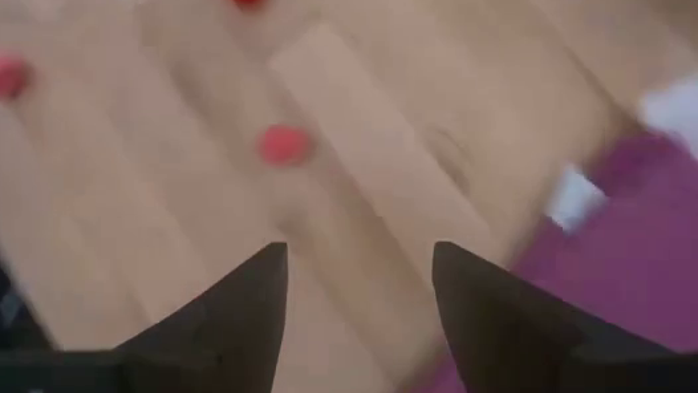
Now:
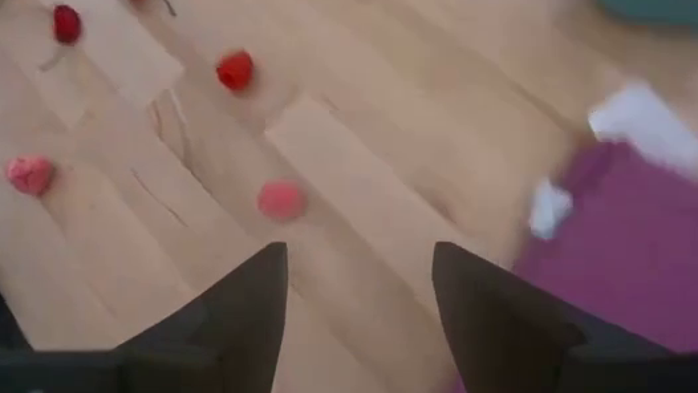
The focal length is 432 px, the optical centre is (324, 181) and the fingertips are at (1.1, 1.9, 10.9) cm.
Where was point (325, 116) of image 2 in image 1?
[342, 51]
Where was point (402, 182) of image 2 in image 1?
[418, 140]
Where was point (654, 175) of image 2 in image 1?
[697, 182]
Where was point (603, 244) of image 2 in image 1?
[623, 246]
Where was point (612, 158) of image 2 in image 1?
[656, 155]
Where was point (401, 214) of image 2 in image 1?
[412, 178]
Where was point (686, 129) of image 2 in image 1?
out of view
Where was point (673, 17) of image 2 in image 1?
out of view
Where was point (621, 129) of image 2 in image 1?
[674, 127]
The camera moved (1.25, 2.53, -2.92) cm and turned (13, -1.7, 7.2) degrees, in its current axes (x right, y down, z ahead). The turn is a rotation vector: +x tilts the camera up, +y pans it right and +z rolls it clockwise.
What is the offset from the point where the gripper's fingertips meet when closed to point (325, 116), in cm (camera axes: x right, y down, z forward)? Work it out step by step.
Same point in image 1: (342, 51)
Lens distortion: small
Corrected for the turn = (342, 51) rotated by (-13, 1.7, -7.2) degrees = (344, 150)
Parallax in y = 150 - 116 = 34 px
Pixels from centre = 150 - 181 = -31 px
Depth = (focal length × move down - pixels from centre × move ahead) / parallax = (432 × 2.53 - (-31) × (-2.92)) / 34 = (1092.96 - 90.52) / 34 = 1002.44 / 34 = 29.5 cm
Right of the camera = (x - centre x) × depth / focal length = (325 - 324) × 29.5 / 432 = 0.1 cm
Down from the camera = (y - centre y) × depth / focal length = (116 - 181) × 29.5 / 432 = -4.4 cm
From the fingertips = (right, down, depth) - fingertips = (0.1, -4.4, 29.5) - (1.1, 1.9, 10.9) = (-1.0, -6.3, 18.6) cm
Would the fingertips close on that exact spot? no
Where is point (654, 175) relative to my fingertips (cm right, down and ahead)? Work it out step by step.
Same point in image 1: (697, 182)
Lens distortion: small
Corrected for the turn = (697, 182) rotated by (-13, 1.7, -7.2) degrees = (729, 233)
Parallax in x = 729 - 654 = 75 px
Pixels from centre = 729 - 324 = 405 px
Depth = (focal length × move right - pixels from centre × move ahead) / parallax = (432 × 1.25 - 405 × (-2.92)) / 75 = (540 - (-1182.6)) / 75 = 1722.6 / 75 = 23.0 cm
Right of the camera ≈ 17.9 cm
Down from the camera ≈ -0.3 cm
From the fingertips = (right, down, depth) - fingertips = (17.9, -0.3, 23.0) - (1.1, 1.9, 10.9) = (16.8, -2.2, 12.1) cm
Would the fingertips close on that exact spot? no
